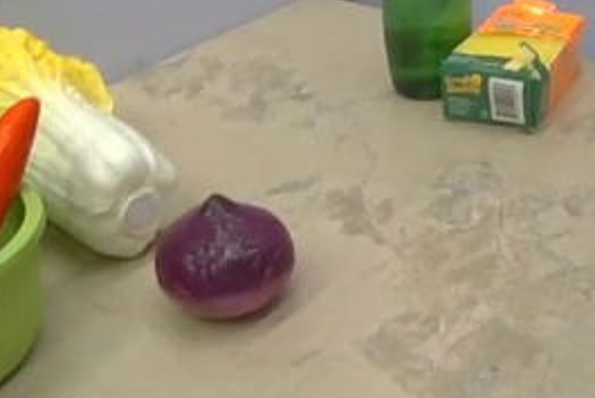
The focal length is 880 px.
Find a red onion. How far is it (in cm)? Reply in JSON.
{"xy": [225, 255], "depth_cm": 45.9}
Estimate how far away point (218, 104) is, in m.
0.708
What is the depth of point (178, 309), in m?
0.501
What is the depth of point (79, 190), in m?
0.505
